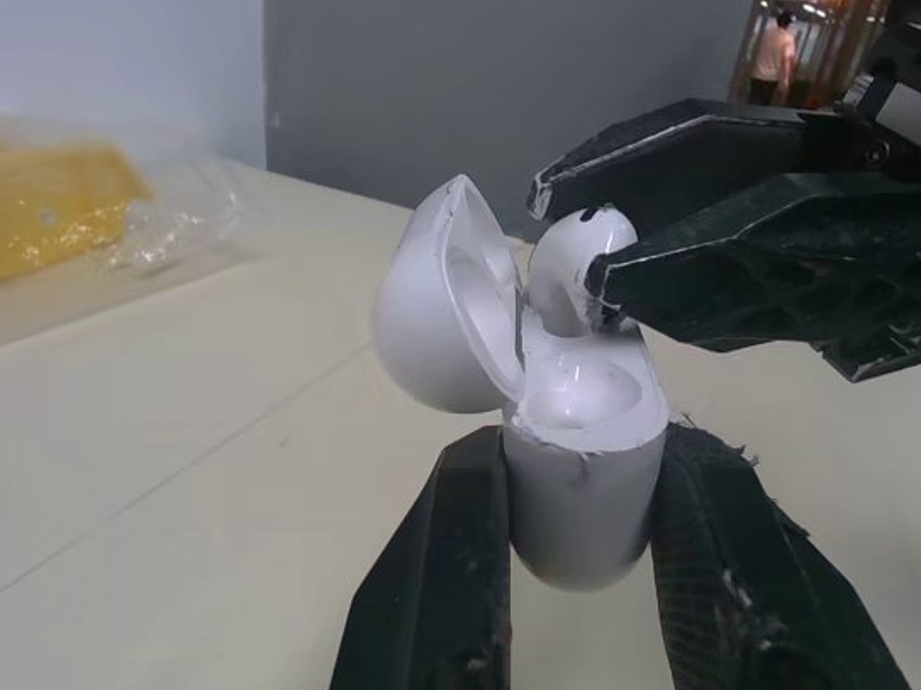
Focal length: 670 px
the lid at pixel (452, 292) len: 0.029m.
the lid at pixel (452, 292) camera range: 0.076m.
